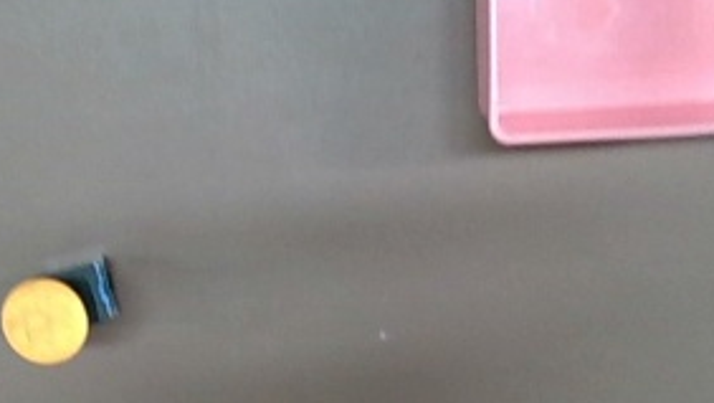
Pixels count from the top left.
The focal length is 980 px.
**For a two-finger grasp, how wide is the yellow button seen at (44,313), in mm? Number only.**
37

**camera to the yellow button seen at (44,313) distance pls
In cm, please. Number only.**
43.8

